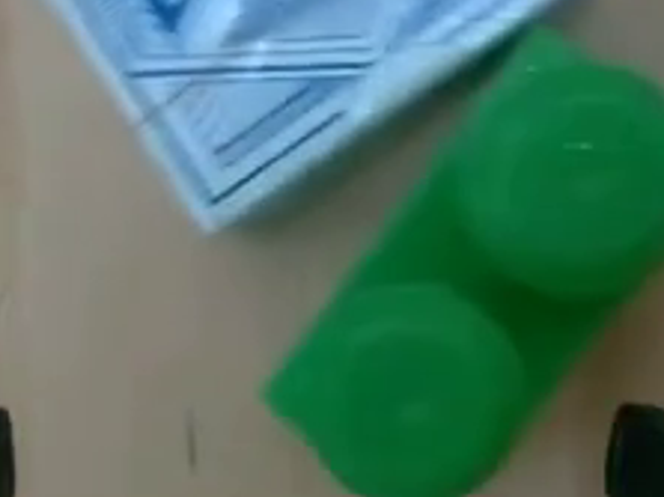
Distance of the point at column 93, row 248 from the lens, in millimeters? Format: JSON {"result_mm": 153}
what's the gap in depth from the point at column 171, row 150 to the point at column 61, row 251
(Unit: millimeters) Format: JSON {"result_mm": 21}
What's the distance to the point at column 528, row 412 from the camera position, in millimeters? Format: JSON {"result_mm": 117}
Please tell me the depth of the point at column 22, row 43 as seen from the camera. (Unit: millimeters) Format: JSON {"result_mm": 154}
